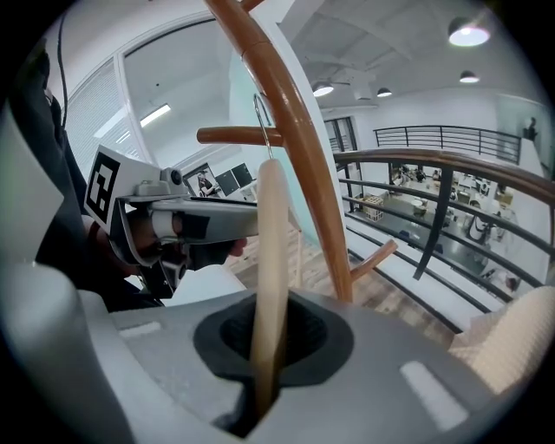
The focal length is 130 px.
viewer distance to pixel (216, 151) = 2.70m.
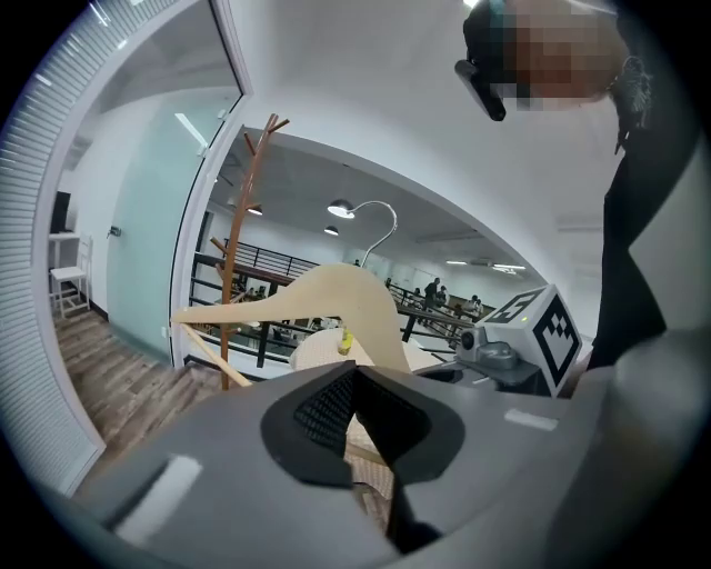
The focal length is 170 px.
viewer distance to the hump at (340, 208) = 2.92m.
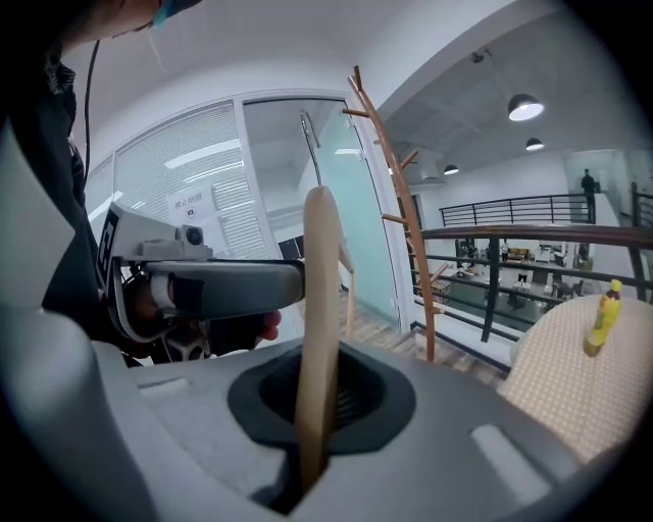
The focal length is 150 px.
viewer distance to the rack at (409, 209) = 0.44m.
